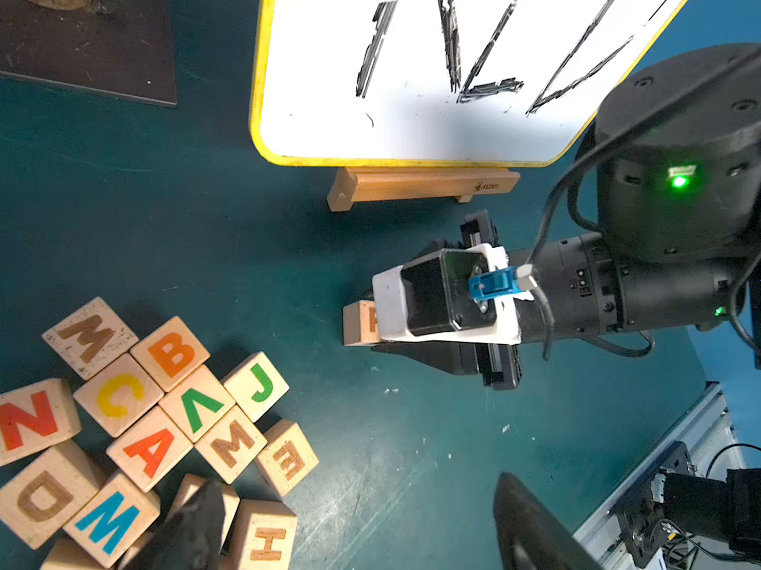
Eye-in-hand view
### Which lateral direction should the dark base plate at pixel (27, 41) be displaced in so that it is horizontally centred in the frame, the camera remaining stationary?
right

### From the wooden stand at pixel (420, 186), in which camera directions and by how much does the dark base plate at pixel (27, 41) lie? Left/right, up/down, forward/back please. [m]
left: 0.249 m, up: 0.064 m and back: 0.069 m

